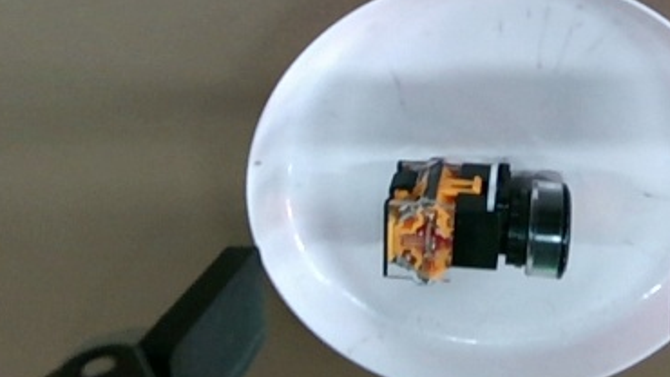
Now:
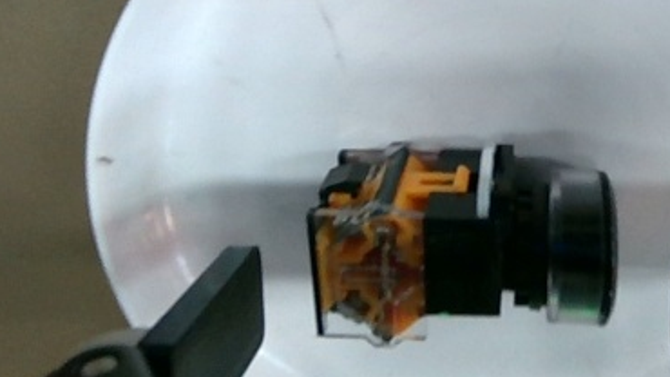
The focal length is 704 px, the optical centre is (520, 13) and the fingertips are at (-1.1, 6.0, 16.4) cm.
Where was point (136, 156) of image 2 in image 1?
[273, 160]
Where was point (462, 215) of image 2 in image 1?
[478, 209]
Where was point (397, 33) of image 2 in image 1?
[440, 91]
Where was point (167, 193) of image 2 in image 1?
[287, 181]
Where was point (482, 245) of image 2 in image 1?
[489, 227]
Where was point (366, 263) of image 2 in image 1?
[416, 234]
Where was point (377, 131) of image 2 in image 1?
[422, 149]
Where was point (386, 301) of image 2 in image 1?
[427, 257]
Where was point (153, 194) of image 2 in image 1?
[280, 182]
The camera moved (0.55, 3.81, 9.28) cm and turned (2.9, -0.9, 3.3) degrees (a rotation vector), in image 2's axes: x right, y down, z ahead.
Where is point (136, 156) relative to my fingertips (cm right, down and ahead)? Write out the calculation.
Same point in image 1: (273, 160)
Lens distortion: small
Without the rotation = (273, 160) rotated by (-2.9, 0.9, -3.3) degrees = (292, 211)
Parallax in x = 292 - 136 = 156 px
Pixels from centre = 292 - 520 = -228 px
Depth = (focal length * move right - pixels from centre * move ahead) / parallax = (704 * 0.55 - (-228) * 9.28) / 156 = (387.2 - (-2115.84)) / 156 = 2503.04 / 156 = 16.0 cm
Right of the camera = (x - centre x) * depth / focal length = (136 - 520) * 16.0 / 704 = -8.7 cm
Down from the camera = (y - centre y) * depth / focal length = (156 - 13) * 16.0 / 704 = 3.2 cm
Offset = (right, down, depth) - fingertips = (-8.7, 3.2, 16.0) - (-1.1, 6.0, 16.4) = (-7.6, -2.8, -0.4) cm
Between the fingers? no
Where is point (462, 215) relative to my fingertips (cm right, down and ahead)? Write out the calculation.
Same point in image 1: (478, 209)
Lens distortion: small
Without the rotation = (478, 209) rotated by (-2.9, 0.9, -3.3) degrees = (501, 250)
Parallax in x = 501 - 462 = 39 px
Pixels from centre = 501 - 520 = -19 px
Depth = (focal length * move right - pixels from centre * move ahead) / parallax = (704 * 0.55 - (-19) * 9.28) / 39 = (387.2 - (-176.32)) / 39 = 563.52 / 39 = 14.4 cm
Right of the camera = (x - centre x) * depth / focal length = (462 - 520) * 14.4 / 704 = -1.2 cm
Down from the camera = (y - centre y) * depth / focal length = (215 - 13) * 14.4 / 704 = 4.1 cm
Offset = (right, down, depth) - fingertips = (-1.2, 4.1, 14.4) - (-1.1, 6.0, 16.4) = (-0.1, -1.9, -2.0) cm
Between the fingers? no
